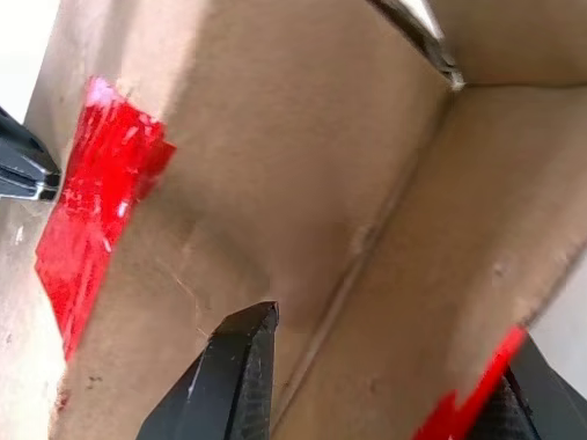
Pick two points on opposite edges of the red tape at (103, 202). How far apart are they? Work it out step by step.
Real span ≈ 4.3 cm
Edge pixels: (62, 335), (134, 107)
Apparent span = √((134 - 62)² + (335 - 107)²) = 239 px
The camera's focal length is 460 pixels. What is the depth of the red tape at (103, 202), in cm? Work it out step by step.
Depth = focal length × real span / apparent span = 460 × 4.3 / 239 = 8.3 cm
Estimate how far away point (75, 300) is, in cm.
8.1
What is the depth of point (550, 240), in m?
0.06
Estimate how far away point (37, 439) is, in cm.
8.6
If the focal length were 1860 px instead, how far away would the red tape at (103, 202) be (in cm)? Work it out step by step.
Depth = focal length × real span / apparent span = 1860 × 4.3 / 239 = 33.5 cm
